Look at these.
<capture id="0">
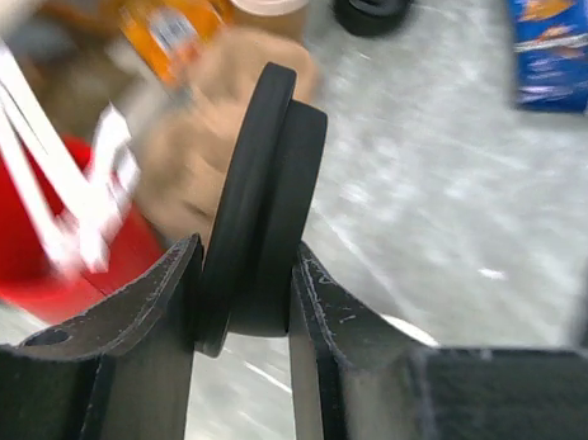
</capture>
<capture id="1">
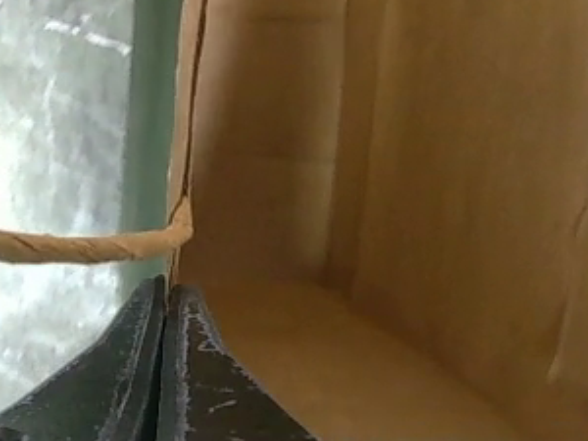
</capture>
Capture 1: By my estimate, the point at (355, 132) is 15.1 inches from the camera.
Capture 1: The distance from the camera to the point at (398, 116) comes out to 13.2 inches.
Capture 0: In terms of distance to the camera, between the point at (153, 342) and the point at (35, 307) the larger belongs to the point at (35, 307).
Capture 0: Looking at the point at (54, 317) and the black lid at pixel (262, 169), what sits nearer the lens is the black lid at pixel (262, 169).
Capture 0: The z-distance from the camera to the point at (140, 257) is 13.5 inches.
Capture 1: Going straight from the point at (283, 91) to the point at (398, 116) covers 3.0 inches.
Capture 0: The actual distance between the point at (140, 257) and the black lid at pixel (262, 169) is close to 9.8 inches.
